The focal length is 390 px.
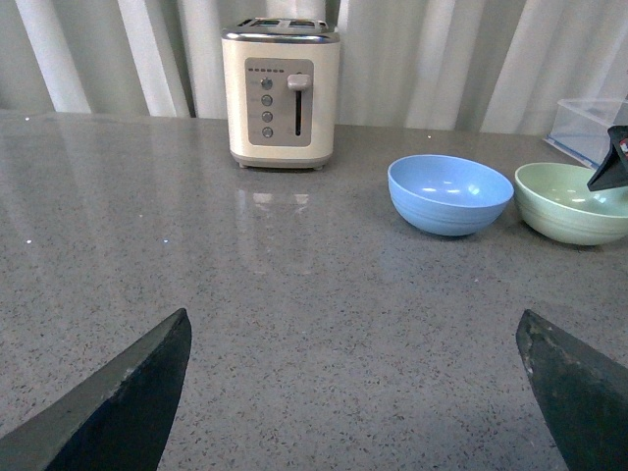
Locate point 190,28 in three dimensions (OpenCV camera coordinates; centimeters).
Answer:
(-21.8, -37.7, 69.0)

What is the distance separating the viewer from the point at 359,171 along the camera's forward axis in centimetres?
58.1

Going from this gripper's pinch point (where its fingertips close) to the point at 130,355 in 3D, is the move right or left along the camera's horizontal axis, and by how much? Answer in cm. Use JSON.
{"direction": "left", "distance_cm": 4.6}

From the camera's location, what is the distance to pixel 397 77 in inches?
29.16

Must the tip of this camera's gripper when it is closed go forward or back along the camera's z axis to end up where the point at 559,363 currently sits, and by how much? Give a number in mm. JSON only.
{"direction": "back", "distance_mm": 17}

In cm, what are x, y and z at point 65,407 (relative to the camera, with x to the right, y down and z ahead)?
(-4.2, 2.8, 6.6)

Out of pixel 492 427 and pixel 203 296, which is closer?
pixel 492 427

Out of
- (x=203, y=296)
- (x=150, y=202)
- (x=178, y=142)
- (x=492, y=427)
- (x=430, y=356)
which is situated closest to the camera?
(x=492, y=427)

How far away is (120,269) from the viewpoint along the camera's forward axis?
0.364 m

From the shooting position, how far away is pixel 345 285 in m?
0.356

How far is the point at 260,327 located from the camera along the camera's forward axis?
12.15 inches

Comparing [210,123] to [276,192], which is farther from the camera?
[210,123]

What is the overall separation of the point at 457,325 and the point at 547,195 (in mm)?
266

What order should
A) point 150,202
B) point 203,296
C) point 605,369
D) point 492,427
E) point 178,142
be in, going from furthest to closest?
point 178,142, point 150,202, point 203,296, point 492,427, point 605,369

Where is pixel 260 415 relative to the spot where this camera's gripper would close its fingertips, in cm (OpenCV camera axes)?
(-4.2, 8.8, 14.3)

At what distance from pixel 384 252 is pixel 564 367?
0.321 metres

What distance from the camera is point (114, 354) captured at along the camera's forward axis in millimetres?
280

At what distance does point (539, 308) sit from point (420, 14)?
0.565m

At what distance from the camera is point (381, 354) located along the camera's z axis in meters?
0.289

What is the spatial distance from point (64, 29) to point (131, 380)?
861 millimetres

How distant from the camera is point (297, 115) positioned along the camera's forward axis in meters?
0.507

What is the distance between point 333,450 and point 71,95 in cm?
83.1

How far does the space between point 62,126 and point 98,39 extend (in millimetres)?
177

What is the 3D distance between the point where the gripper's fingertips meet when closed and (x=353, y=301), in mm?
239

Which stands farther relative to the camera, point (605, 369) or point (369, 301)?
point (369, 301)

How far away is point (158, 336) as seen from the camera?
0.086 metres

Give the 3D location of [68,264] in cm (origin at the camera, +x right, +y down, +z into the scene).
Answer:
(-23.2, 2.2, 36.8)
